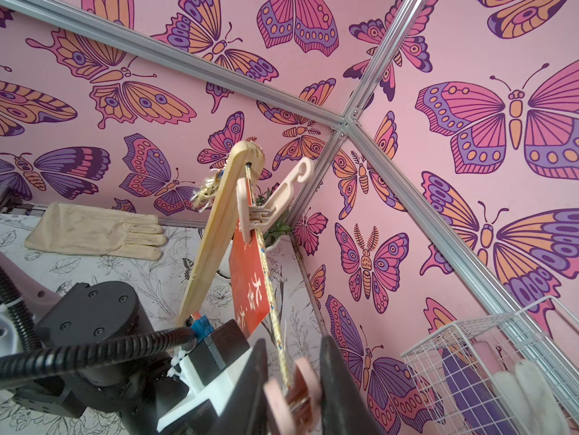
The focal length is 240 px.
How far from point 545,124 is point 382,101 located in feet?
1.05

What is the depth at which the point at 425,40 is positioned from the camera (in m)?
0.50

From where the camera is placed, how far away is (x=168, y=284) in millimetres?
567

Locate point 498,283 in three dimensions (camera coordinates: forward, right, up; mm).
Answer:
(348, 301, -88)

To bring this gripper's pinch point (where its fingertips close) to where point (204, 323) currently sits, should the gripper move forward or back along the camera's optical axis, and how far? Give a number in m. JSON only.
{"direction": "forward", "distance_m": 0.094}

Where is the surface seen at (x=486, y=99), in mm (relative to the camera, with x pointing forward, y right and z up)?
(395, 327, 182)

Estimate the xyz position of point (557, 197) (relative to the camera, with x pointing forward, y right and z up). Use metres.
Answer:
(0.315, 0.354, 0.024)

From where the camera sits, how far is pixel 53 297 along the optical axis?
8.53 inches

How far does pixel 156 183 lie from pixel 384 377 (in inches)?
27.29

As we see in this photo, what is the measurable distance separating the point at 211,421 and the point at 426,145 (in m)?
0.52

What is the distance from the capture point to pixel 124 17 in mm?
422

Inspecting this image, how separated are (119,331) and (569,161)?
525 millimetres

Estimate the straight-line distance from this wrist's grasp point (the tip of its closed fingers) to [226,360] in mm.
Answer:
94

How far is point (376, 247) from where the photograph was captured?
0.57m

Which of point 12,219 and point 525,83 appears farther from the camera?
point 12,219

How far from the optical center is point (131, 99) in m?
0.51

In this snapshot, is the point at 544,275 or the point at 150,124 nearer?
the point at 544,275

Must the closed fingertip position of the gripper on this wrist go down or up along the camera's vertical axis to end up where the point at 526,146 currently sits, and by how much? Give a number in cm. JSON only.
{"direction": "up", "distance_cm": 14.5}

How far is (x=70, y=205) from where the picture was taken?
0.59 meters

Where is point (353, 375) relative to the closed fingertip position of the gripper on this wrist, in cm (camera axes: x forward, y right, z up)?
(49.1, 15.1, -30.3)

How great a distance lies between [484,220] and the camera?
1.259 feet

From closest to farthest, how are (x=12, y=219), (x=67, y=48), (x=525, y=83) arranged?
(x=525, y=83) < (x=67, y=48) < (x=12, y=219)

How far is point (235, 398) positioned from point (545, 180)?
1.499 ft

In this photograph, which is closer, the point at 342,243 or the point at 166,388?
the point at 166,388

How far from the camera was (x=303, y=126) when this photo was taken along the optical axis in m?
0.66

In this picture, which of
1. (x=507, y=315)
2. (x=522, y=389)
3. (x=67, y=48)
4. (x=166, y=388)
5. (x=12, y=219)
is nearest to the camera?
(x=166, y=388)

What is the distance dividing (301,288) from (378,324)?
246 mm
